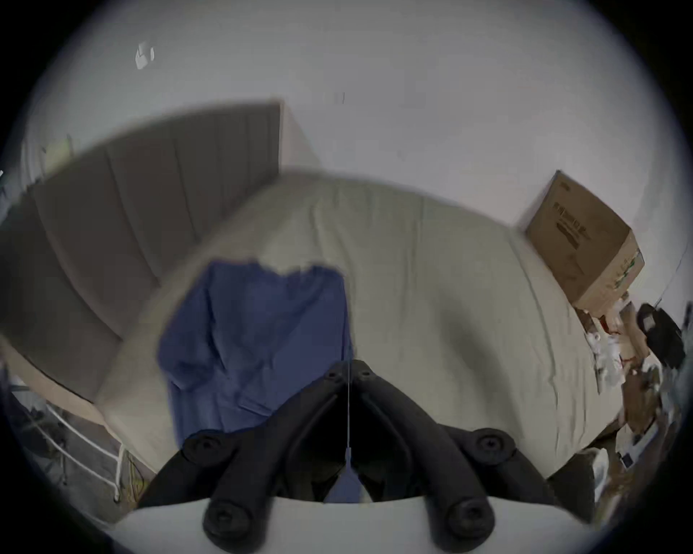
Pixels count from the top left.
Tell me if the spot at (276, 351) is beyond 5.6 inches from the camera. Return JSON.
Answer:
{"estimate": true}
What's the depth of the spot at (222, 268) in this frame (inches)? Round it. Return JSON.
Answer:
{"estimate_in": 14}
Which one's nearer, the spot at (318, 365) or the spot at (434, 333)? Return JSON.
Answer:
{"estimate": "spot at (318, 365)"}
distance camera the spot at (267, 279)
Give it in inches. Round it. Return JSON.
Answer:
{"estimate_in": 14}
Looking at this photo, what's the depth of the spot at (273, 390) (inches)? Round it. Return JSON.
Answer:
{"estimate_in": 9}
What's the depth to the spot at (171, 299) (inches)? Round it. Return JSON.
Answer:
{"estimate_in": 11}
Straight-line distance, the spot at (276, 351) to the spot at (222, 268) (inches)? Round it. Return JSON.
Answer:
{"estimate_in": 8}
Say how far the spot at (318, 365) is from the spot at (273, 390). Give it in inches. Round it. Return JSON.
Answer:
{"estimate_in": 3}
